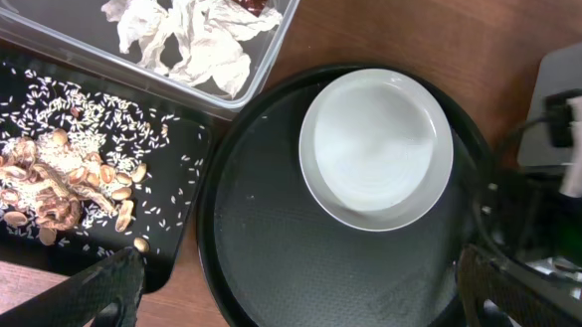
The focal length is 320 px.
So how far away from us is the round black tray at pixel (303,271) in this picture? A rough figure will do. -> 37 centimetres
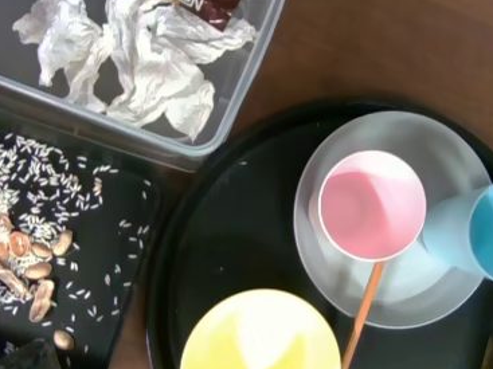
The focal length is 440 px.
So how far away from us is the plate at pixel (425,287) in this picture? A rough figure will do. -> 39 centimetres
